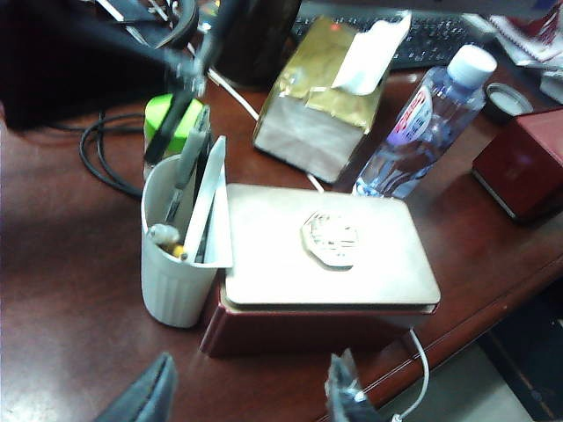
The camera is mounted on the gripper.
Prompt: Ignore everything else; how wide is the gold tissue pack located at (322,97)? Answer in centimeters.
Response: 10.0

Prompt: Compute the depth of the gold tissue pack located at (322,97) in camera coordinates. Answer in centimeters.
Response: 38.5

